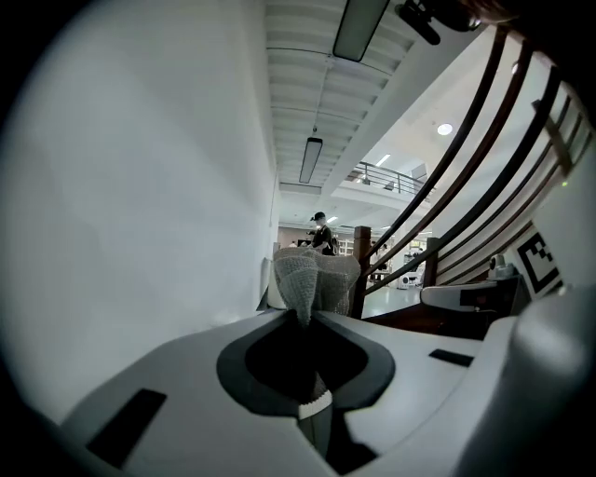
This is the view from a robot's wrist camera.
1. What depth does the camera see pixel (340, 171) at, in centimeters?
247.4 centimeters
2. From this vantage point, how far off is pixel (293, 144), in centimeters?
212.2 centimeters
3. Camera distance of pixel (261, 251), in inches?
76.9 inches
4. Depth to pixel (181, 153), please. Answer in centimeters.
33.4 centimeters
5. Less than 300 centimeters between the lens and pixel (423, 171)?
No
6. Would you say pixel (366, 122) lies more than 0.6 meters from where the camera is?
Yes
